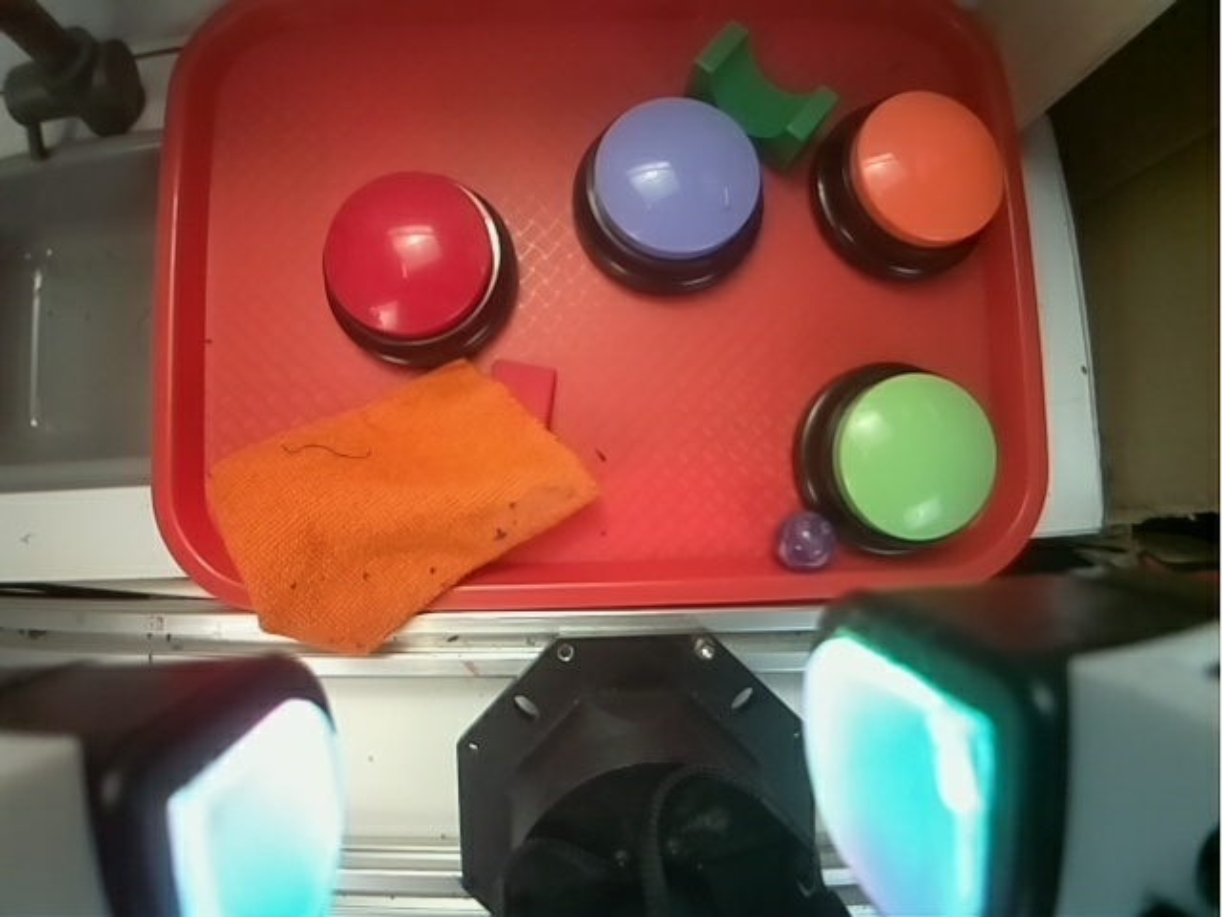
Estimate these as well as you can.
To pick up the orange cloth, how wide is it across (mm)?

Somewhere near 91 mm.

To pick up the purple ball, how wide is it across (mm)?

Somewhere near 25 mm.

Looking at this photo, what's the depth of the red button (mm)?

Around 259 mm.

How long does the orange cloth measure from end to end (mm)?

136 mm or so.

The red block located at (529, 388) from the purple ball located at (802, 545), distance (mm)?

~139 mm

